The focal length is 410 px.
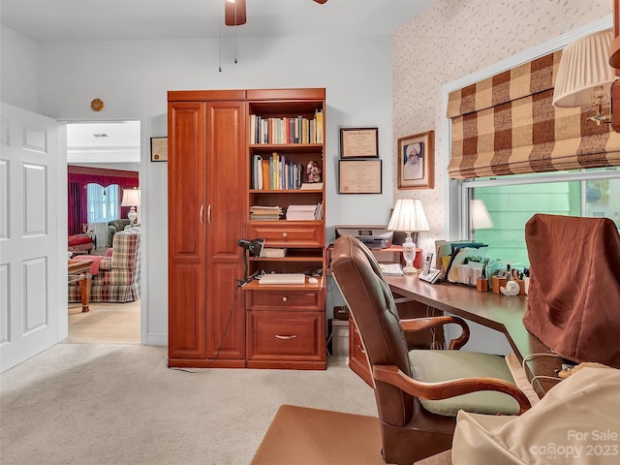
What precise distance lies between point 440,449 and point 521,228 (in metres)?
1.59

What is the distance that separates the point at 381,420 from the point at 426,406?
171 millimetres

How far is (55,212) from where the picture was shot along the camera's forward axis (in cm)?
368

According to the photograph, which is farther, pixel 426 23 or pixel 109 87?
pixel 109 87

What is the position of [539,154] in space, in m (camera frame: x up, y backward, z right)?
(0.41, -2.14, 1.21)

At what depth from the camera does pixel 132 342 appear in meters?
3.75

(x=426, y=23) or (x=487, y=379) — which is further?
(x=426, y=23)

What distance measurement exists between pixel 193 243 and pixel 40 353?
1.72 m

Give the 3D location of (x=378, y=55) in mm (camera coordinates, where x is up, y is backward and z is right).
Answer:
(1503, -3461, 581)

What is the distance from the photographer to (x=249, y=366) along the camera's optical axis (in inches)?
123

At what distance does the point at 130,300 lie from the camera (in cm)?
538

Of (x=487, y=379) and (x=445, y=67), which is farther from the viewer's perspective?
(x=445, y=67)

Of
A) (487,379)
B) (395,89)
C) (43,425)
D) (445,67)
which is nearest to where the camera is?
(487,379)

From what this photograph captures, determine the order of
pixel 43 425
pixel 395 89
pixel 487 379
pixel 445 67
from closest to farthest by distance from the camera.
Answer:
pixel 487 379 → pixel 43 425 → pixel 445 67 → pixel 395 89

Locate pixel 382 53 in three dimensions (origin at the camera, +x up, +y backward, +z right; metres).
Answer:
(1.52, -3.46, 0.61)

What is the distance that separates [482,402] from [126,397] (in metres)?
2.22

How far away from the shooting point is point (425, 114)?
311 centimetres

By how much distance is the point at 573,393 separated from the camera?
39 cm

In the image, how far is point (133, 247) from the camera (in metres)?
5.28

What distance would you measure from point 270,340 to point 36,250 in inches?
84.0

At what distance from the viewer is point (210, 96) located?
10.1ft

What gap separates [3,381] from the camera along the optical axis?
2895mm

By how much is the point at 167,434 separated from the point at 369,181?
238cm
